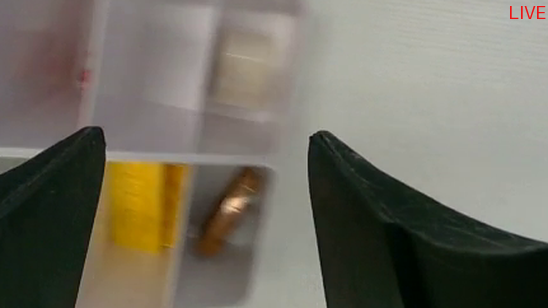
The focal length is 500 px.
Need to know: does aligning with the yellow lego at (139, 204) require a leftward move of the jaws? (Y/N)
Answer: Y
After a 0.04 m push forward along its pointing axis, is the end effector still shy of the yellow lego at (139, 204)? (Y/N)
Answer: Y
